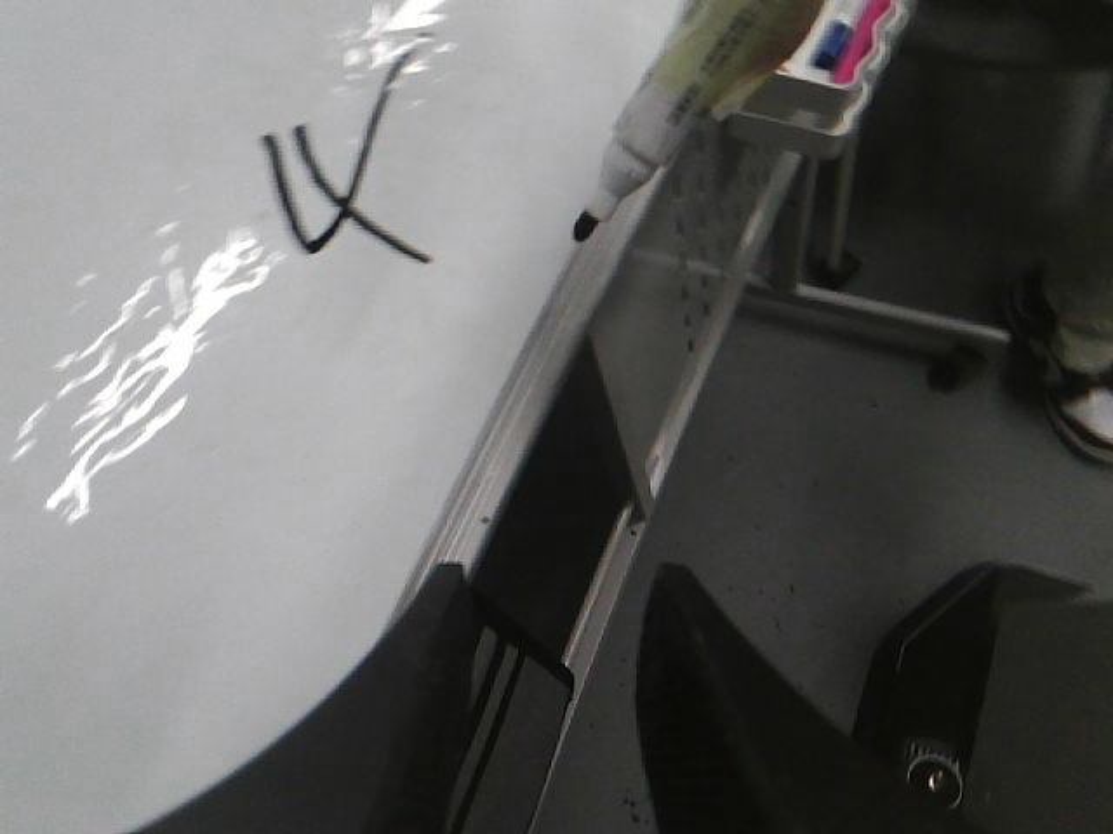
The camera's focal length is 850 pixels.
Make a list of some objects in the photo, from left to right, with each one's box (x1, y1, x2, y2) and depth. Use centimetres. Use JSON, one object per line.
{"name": "white whiteboard", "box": [0, 0, 678, 834], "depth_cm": 25.0}
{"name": "pink marker", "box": [831, 0, 892, 85], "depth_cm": 53.0}
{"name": "shoe", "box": [1005, 269, 1113, 466], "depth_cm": 106.9}

